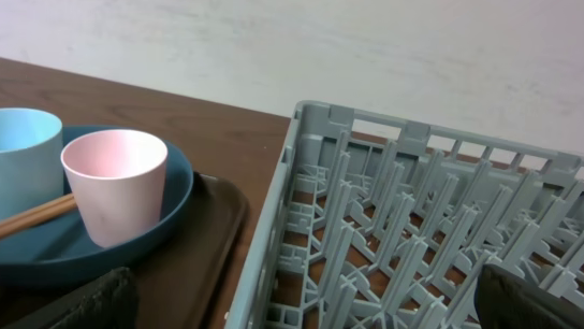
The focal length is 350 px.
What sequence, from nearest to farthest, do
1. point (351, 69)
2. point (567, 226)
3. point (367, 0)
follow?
point (567, 226), point (367, 0), point (351, 69)

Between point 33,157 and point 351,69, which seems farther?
point 351,69

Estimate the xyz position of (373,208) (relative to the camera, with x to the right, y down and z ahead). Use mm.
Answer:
(98, 53, 420)

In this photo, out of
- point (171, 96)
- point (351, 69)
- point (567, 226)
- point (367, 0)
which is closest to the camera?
point (567, 226)

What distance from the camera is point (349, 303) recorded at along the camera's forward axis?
201 millimetres

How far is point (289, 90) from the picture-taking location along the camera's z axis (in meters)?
0.59

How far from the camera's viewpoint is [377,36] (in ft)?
1.74

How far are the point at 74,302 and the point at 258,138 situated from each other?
1.512 feet

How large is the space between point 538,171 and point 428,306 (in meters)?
0.32

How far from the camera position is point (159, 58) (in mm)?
590

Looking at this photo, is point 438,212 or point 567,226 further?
point 567,226

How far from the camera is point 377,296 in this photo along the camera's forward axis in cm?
29.7

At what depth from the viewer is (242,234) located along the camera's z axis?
34.2 cm

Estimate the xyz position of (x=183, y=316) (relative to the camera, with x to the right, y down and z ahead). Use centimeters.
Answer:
(-8.0, 11.2, 25.6)

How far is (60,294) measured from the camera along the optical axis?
259 mm

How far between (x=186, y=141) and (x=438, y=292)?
1.181 feet

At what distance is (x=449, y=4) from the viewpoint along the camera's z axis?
49.8cm

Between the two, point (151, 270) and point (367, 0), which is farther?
point (367, 0)

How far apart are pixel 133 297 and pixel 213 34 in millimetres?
530

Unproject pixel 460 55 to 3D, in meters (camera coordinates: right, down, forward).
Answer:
(0.258, -0.167, 0.528)

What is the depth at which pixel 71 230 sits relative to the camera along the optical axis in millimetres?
304

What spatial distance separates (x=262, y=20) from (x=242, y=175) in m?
0.26

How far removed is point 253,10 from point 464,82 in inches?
13.71
